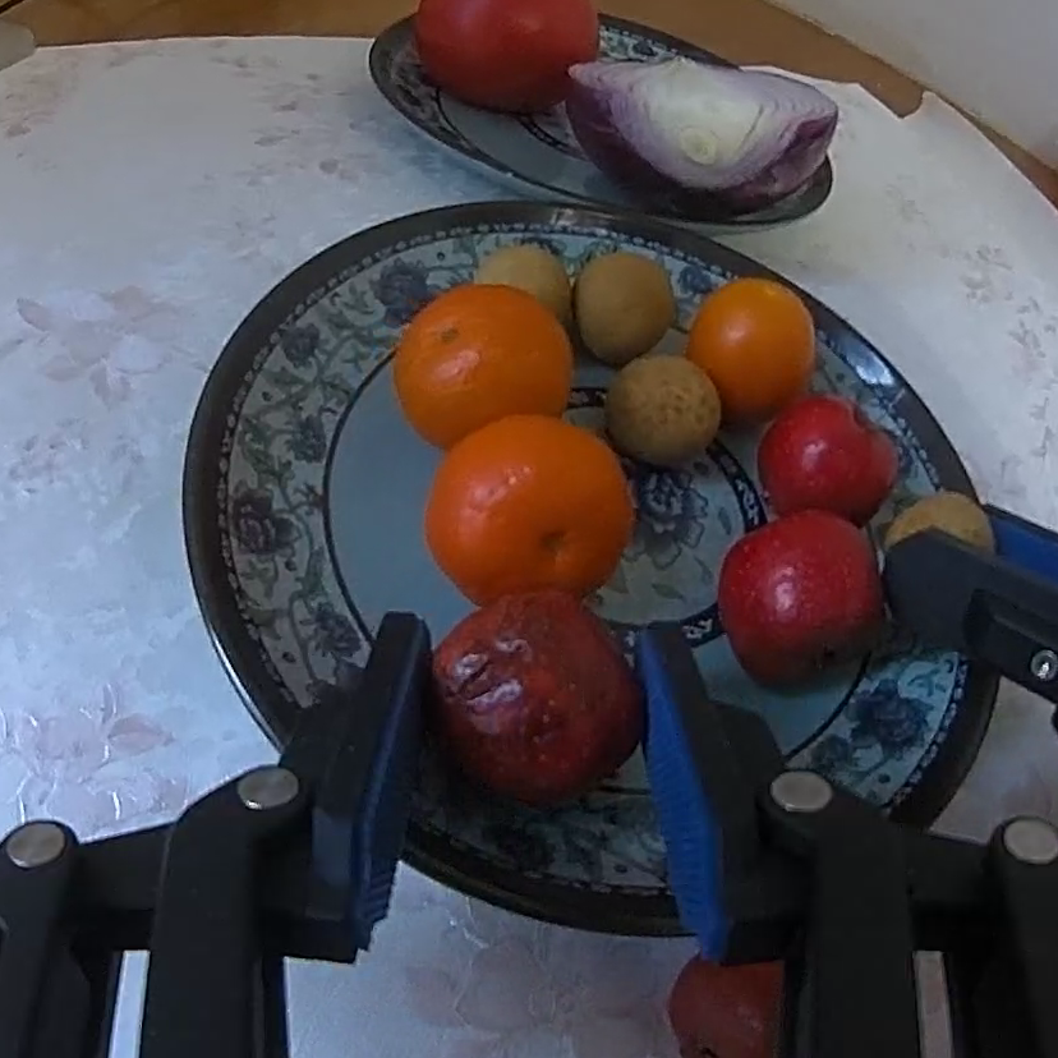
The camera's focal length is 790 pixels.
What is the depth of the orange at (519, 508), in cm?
13.2
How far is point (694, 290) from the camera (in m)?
0.209
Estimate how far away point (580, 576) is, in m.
0.126
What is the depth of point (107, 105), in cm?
23.8
